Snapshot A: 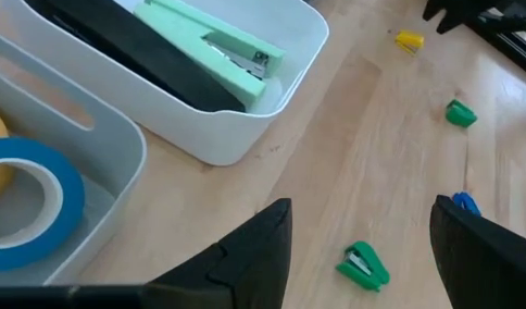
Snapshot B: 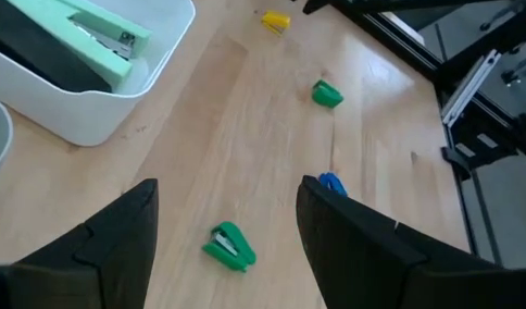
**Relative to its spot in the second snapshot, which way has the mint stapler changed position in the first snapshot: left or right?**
right

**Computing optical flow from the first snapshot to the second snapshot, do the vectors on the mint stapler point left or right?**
left

